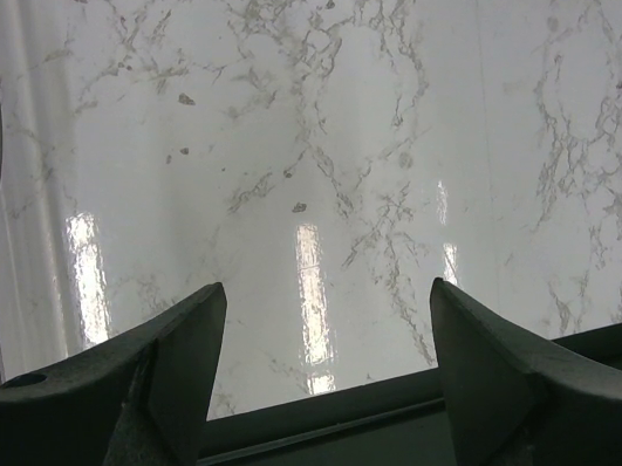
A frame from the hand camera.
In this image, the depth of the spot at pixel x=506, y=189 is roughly 384 mm.
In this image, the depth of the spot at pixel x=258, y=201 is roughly 322 mm.
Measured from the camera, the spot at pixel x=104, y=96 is 292 mm away.
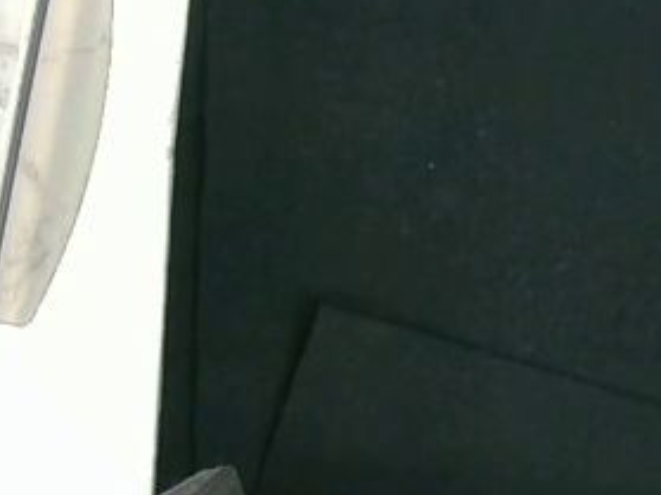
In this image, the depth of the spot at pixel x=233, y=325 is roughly 308 mm.
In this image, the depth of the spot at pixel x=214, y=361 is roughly 306 mm.
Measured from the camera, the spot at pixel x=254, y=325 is 310 mm away.
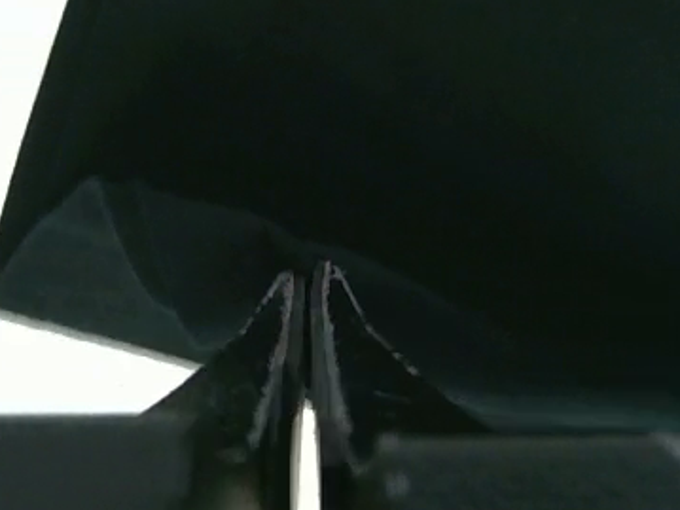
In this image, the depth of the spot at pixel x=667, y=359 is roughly 258 mm.
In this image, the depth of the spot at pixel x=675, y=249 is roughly 249 mm.
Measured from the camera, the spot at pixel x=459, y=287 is 250 mm away.
